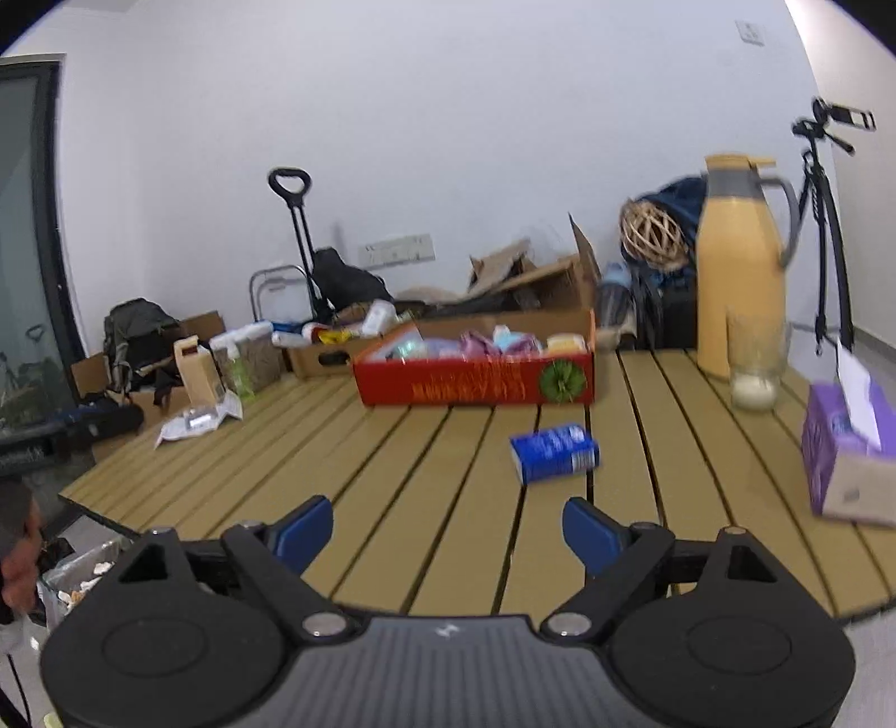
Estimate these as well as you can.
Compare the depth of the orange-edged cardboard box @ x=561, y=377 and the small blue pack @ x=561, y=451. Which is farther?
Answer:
orange-edged cardboard box
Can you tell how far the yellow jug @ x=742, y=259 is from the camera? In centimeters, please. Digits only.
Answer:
41.0
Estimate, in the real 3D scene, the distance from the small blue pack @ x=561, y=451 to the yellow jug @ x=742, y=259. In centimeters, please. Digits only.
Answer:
35.6
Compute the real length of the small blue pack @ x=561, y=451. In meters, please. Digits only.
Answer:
0.077
